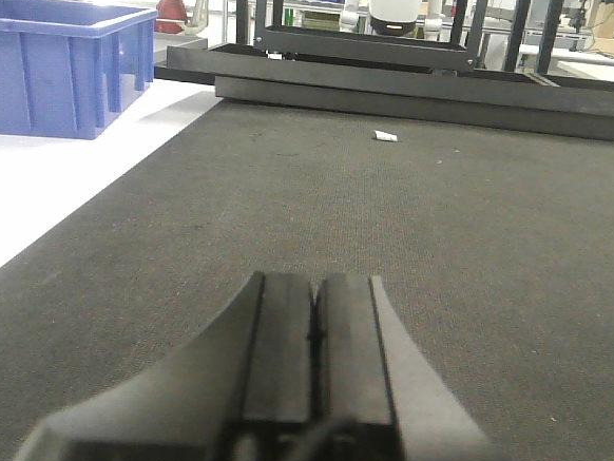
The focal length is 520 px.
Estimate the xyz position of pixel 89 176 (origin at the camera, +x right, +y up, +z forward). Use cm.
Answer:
(-26.9, 6.7, 64.4)

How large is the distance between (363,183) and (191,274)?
0.918ft

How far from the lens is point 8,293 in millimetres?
362

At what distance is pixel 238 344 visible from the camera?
0.089 meters

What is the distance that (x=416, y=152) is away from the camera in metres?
0.746

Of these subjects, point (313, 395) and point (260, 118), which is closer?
point (313, 395)

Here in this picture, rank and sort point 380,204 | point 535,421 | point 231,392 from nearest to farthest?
point 231,392, point 535,421, point 380,204

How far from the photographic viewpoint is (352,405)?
0.077 meters

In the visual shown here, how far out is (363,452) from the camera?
0.073 m

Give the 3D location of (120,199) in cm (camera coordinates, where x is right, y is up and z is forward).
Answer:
(-18.7, 3.1, 52.3)

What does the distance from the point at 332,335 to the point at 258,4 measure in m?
1.574

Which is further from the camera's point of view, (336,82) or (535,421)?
(336,82)

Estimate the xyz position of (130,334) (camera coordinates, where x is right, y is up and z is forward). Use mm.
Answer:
(-110, -65, 331)

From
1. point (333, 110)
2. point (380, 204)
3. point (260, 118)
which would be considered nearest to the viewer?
point (380, 204)

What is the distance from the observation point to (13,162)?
26.79 inches

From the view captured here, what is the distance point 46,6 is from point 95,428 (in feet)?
3.751

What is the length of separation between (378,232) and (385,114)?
485 mm

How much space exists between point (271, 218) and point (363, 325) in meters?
0.413

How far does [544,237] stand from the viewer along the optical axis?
51.7cm

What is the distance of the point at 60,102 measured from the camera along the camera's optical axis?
74.6 centimetres

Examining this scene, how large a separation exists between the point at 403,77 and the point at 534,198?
14.95 inches

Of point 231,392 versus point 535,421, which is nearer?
point 231,392

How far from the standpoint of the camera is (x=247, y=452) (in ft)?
0.235
